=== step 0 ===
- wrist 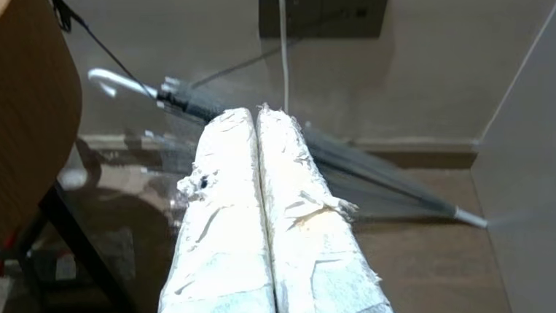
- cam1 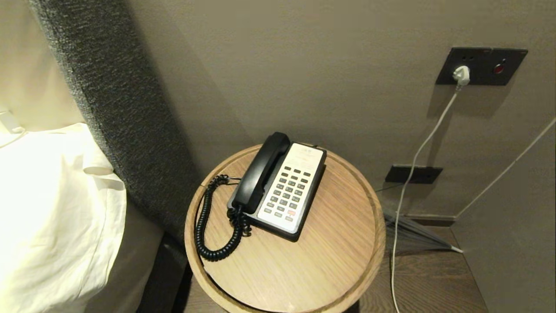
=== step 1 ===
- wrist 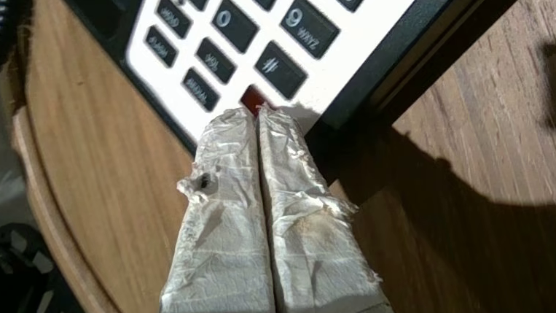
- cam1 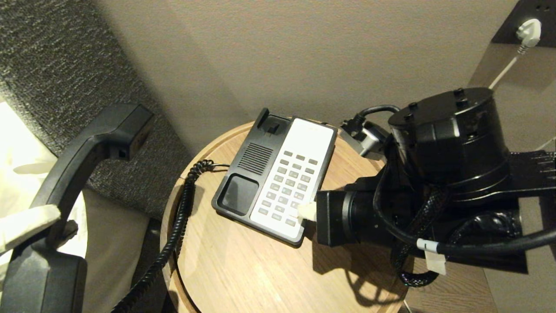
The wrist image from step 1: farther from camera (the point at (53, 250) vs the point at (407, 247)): point at (53, 250)
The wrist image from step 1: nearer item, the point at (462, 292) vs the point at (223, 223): point at (223, 223)
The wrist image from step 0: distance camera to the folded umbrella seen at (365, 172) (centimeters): 81.8
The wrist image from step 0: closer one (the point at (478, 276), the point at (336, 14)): point at (336, 14)
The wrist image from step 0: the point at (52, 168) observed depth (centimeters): 39.1
